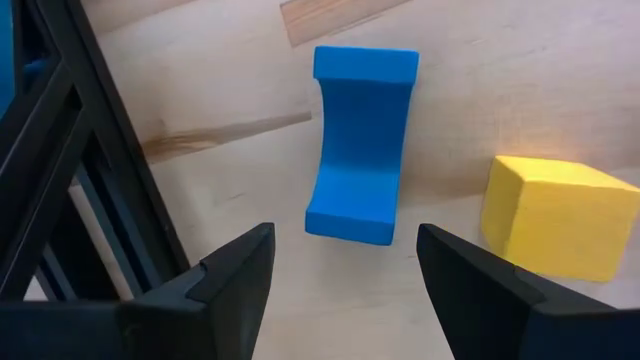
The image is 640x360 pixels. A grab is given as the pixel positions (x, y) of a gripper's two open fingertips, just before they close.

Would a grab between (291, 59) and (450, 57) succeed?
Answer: Yes

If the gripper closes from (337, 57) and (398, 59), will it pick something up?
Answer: No

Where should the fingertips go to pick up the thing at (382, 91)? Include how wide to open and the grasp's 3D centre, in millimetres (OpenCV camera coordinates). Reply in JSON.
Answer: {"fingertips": [[306, 31], [401, 240]], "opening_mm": 87, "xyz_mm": [13, -15, 122]}

